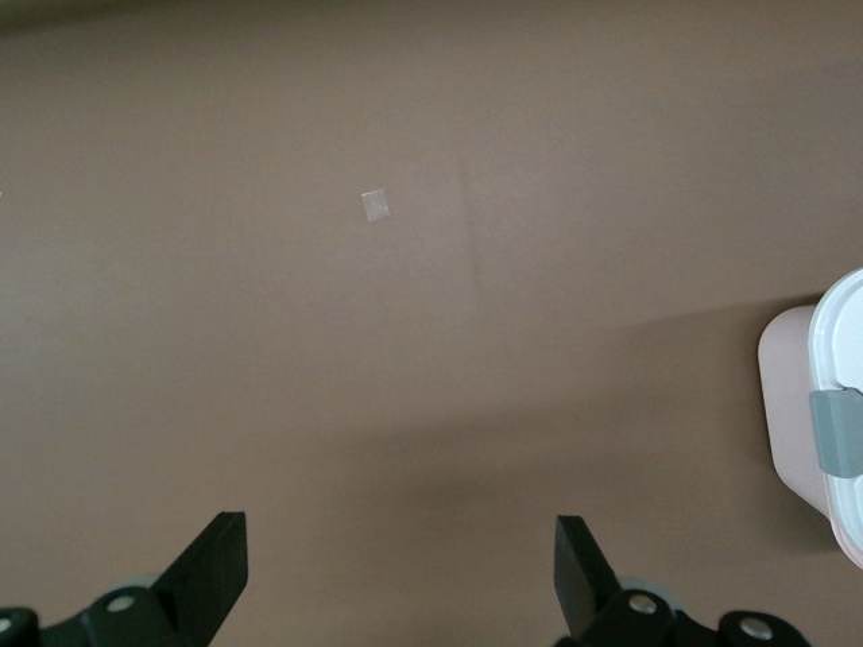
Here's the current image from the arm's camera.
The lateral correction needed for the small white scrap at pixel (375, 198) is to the left.
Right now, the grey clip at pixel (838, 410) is 0.391 metres from the gripper tips.
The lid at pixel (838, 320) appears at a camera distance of 0.415 metres.
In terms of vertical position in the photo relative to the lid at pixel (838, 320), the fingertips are further down.
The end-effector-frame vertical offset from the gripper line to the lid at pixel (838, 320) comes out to 0.047 metres up.
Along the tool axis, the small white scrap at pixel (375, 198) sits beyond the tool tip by 0.410 metres.
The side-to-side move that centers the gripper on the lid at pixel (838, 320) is 0.332 metres to the right.
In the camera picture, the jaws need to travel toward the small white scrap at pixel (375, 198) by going up.
